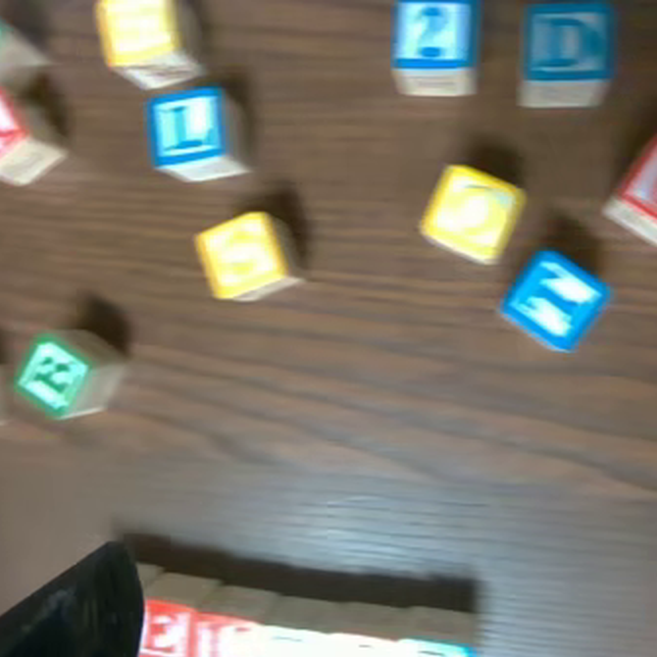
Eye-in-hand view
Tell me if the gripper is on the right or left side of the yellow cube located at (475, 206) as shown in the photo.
left
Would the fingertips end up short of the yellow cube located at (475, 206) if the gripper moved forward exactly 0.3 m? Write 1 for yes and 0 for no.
0
